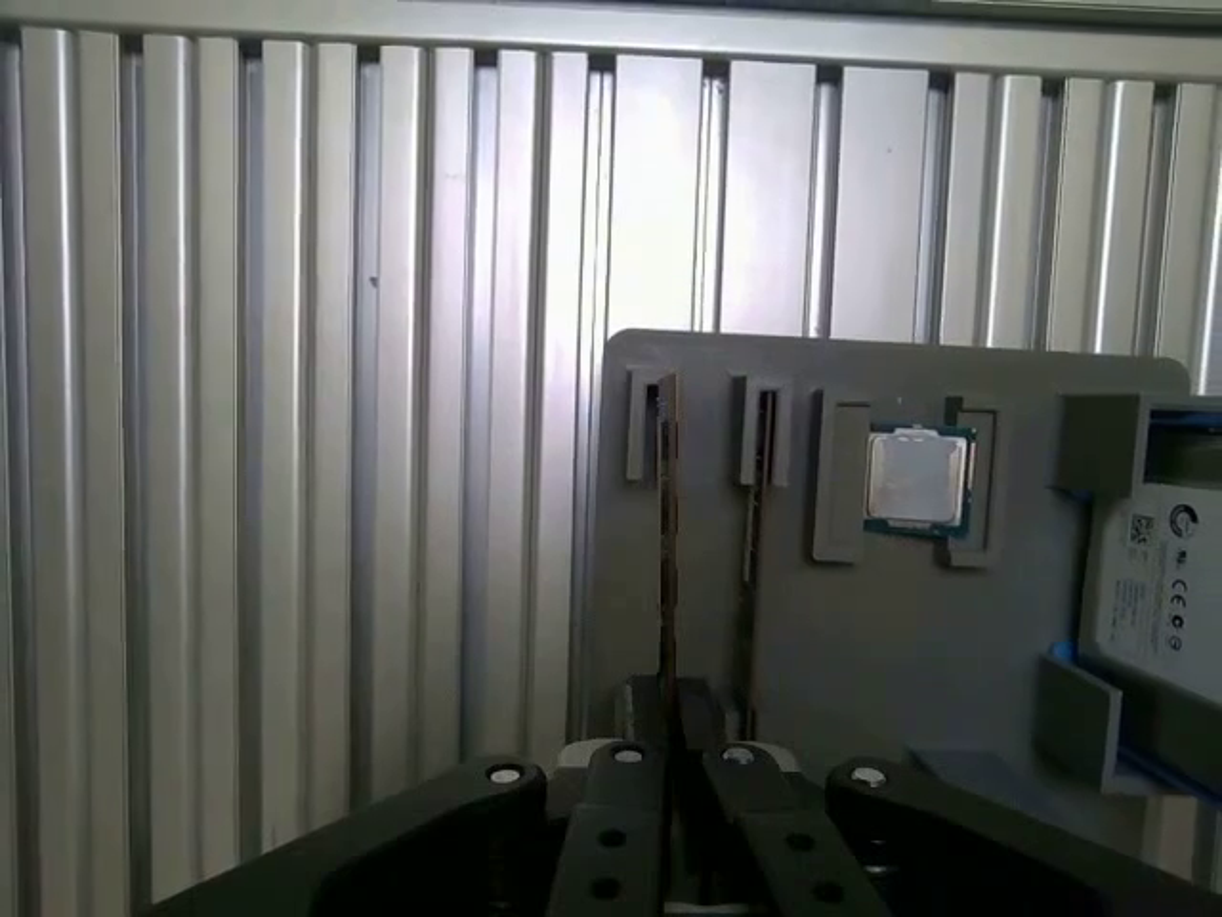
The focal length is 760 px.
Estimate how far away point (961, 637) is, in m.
0.264
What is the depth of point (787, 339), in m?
0.256
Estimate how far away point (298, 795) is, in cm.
27.0
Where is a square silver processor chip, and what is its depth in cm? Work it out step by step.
Location: (919, 463)
Edges: (868, 476), (967, 482)
Apparent span = sqrt((967 - 868)^2 + (482 - 476)^2) = 99 px
Real span: about 3.2 cm
Depth = focal length * real span / apparent span = 760 * 3.2 / 99 = 24.6 cm
